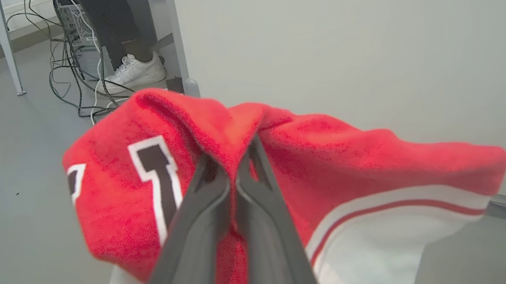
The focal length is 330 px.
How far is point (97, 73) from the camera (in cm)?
145.3
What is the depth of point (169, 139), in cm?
9.7
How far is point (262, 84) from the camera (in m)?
0.78
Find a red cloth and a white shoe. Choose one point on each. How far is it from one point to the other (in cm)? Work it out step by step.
Red cloth: at (340, 163), depth ≈ 11.2 cm
White shoe: at (137, 74), depth ≈ 147.7 cm
Gap across the image ≈ 48.5 cm
Depth gap = 147.7 - 11.2 = 136.5 cm
Total distance = √(gap across the image² + depth gap²) = √(48.5² + 136.5²) = 144.9 cm
